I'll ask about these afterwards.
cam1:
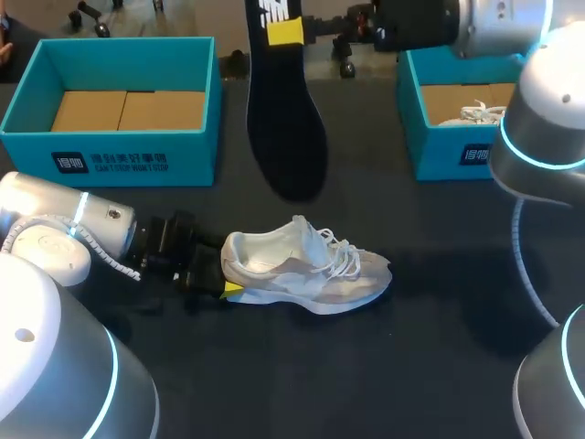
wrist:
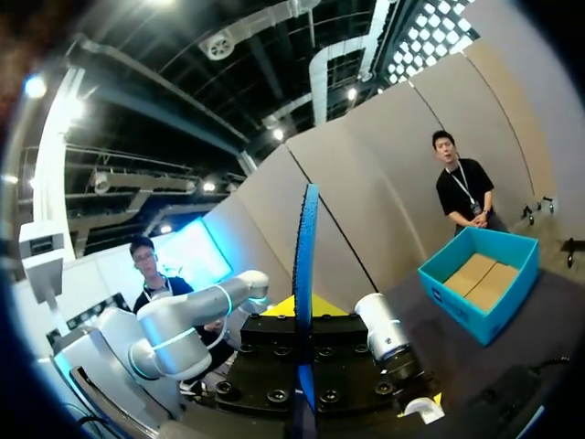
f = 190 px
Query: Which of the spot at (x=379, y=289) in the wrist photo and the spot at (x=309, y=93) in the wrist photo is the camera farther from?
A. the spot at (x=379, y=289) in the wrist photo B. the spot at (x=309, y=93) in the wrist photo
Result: B
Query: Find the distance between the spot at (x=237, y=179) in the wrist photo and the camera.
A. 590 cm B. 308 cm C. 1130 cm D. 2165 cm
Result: A
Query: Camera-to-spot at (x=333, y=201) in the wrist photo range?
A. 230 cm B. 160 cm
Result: B
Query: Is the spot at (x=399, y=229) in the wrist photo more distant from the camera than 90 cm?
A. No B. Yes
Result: B
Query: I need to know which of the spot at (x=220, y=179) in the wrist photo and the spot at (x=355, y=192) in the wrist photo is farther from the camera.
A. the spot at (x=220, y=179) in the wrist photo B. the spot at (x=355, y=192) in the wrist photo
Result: A
